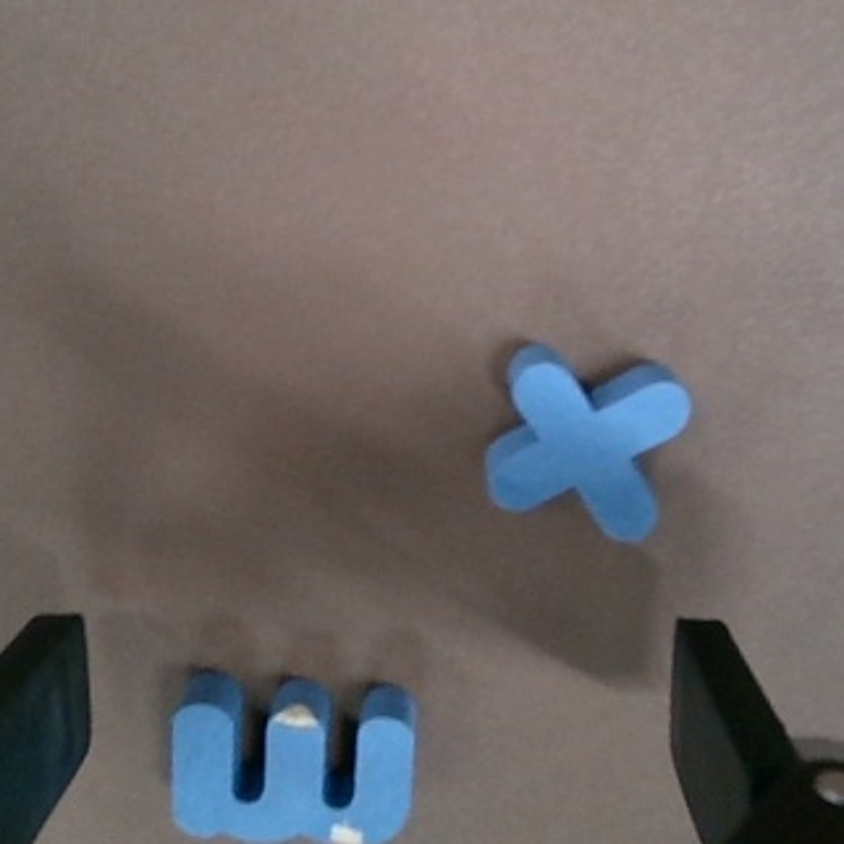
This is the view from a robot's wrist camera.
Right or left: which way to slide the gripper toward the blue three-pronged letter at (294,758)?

Left.

